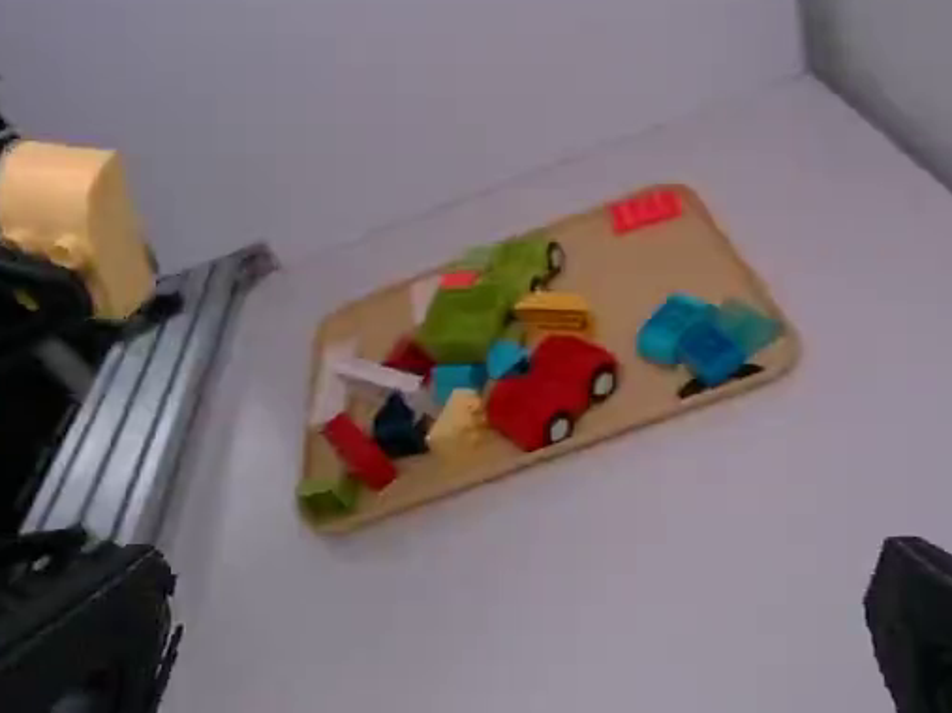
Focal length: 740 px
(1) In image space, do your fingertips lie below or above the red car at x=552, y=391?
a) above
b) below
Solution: b
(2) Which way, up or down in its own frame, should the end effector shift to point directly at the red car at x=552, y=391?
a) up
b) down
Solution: b
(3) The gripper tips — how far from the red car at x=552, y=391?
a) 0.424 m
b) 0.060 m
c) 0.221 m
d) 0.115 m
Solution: a
